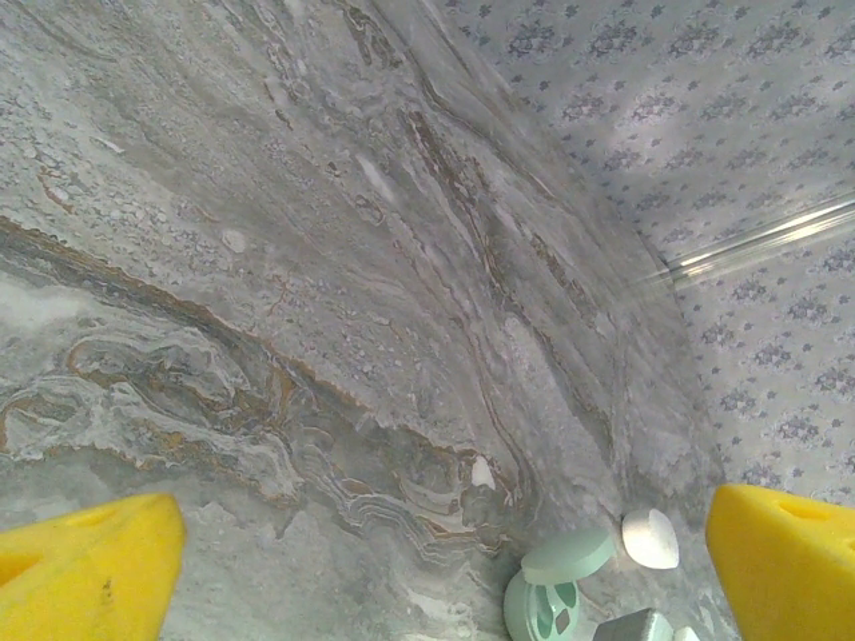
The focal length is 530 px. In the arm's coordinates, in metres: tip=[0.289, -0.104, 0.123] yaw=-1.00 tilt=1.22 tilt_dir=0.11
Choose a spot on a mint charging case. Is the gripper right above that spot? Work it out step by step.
Mint charging case: pixel (545, 608)
Spot straight below the gripper: (153, 565)
Error right in the image ≈ 0.196 m
Error up in the image ≈ -0.004 m
Image right, in the arm's axes = (cos(yaw), sin(yaw)) = (cos(-1.00), sin(-1.00)) = (0.540, -0.841)
Image up, in the arm's axes = (-sin(yaw), cos(yaw)) = (0.841, 0.540)
Move = error right × image right + error up × image up = 0.196 × (0.540, -0.841) + (-0.004) × (0.841, 0.540) = (0.102, -0.167) m
Target = tip + move = (0.289, -0.104) + (0.102, -0.167) = (0.391, -0.271) m
Distance to move = √(0.102² + (-0.167)²) = 0.196 m
Lined up (within 0.02 m)? 0.196 ≥ 0.02, so no
